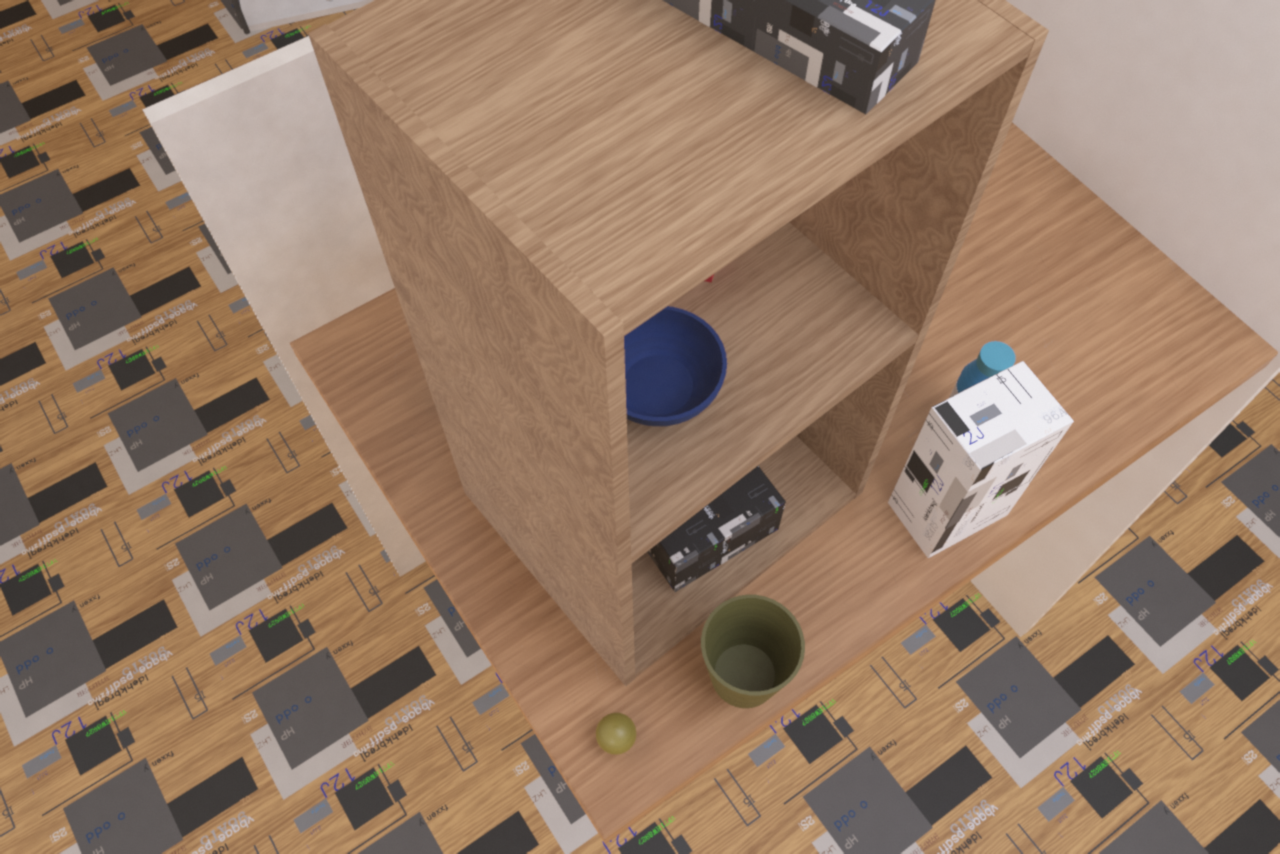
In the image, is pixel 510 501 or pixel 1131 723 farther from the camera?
pixel 1131 723

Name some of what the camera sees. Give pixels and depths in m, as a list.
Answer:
- bowl (672, 368): 0.759 m
- box (977, 457): 0.835 m

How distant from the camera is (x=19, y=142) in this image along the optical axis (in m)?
2.432

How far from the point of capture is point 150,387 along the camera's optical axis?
212.0 centimetres

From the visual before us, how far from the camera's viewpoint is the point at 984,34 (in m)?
0.546

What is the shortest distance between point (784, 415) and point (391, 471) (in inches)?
17.56

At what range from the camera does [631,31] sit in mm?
549

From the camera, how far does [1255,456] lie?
2033 mm

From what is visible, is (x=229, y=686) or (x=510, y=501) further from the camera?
(x=229, y=686)

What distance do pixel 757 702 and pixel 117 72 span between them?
7.734ft

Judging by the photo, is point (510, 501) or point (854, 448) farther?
point (854, 448)

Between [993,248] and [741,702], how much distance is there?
576 millimetres

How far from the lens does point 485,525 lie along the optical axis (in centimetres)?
100.6

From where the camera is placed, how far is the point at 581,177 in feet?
1.647

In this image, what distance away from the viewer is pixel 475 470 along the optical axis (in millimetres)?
904

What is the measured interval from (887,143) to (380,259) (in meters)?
0.868

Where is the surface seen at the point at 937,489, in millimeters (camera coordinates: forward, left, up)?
(911, -250, -52)

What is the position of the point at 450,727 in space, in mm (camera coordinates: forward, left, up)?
(1798, 314, -498)
